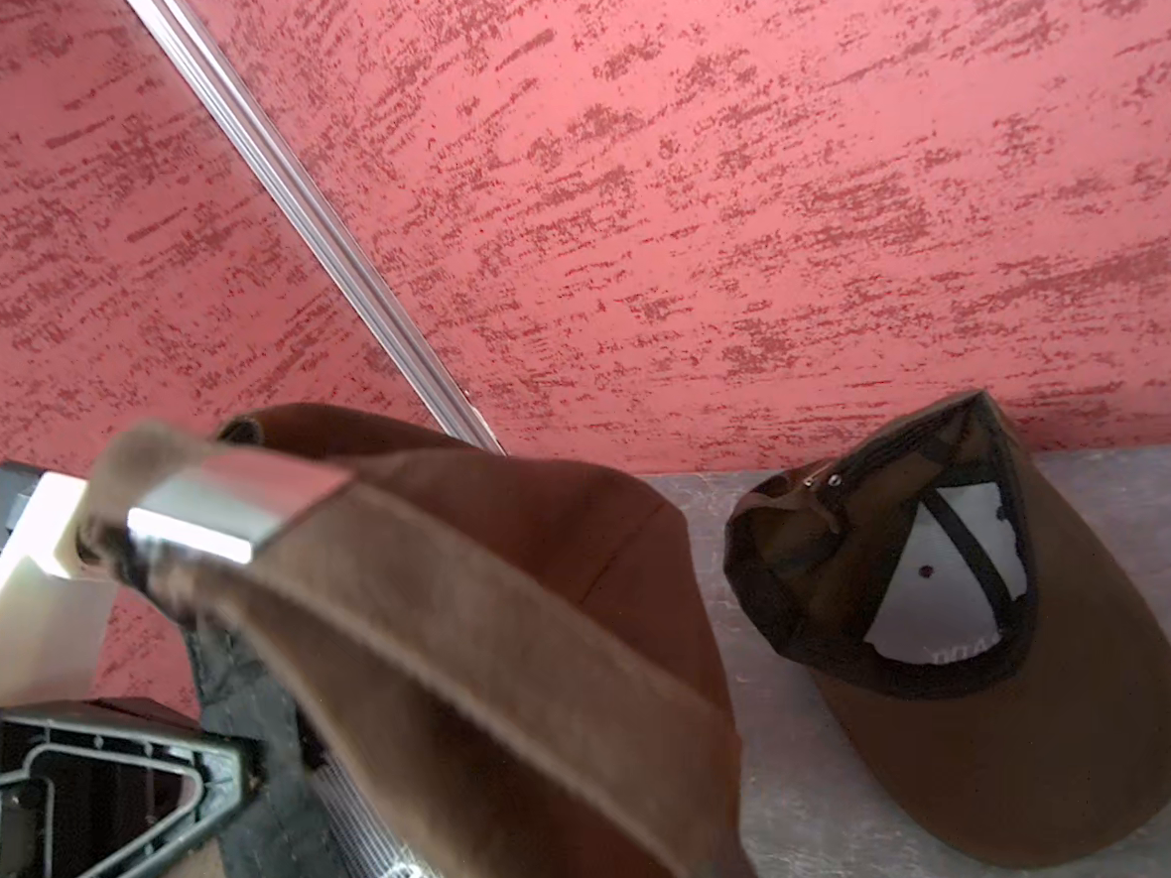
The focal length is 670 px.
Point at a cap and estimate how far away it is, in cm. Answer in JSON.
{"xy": [922, 572], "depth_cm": 45.1}
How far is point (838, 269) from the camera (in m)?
0.47
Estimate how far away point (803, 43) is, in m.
0.39
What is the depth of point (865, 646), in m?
0.41
